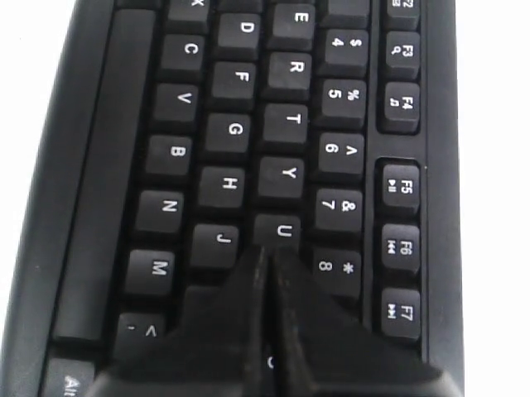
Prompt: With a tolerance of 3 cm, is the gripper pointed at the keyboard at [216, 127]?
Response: no

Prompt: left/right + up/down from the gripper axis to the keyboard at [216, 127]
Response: 1.7 cm to the left, then 4.3 cm up

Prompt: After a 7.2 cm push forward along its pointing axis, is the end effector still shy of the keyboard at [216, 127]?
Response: no

